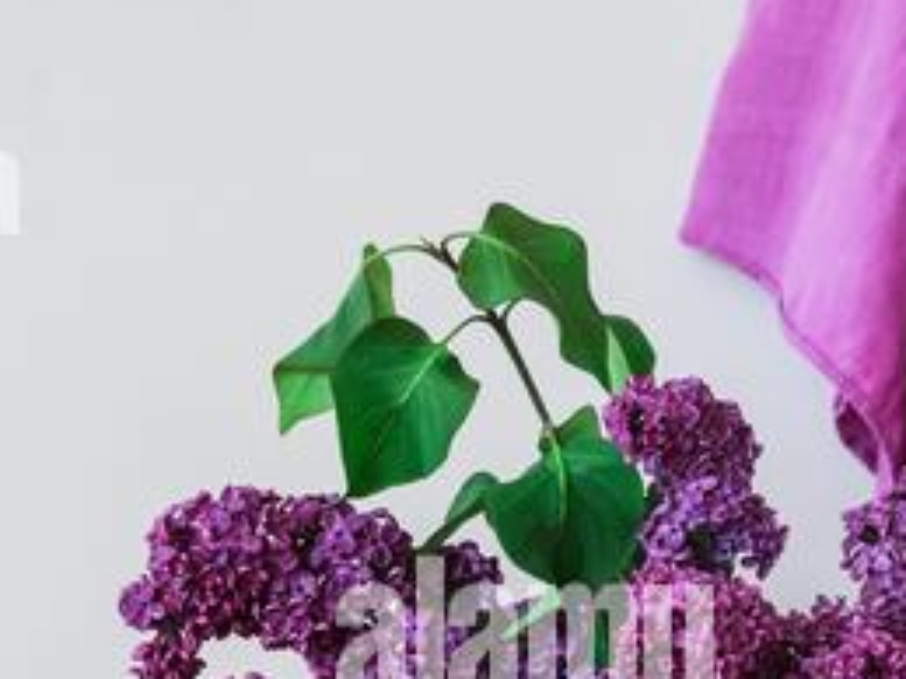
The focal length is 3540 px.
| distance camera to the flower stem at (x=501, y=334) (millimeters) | 1563 |
